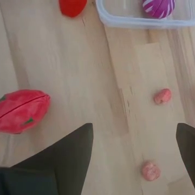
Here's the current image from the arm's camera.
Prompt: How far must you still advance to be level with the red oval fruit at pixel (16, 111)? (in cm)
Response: 8.0

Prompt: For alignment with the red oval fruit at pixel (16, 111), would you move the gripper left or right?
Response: left

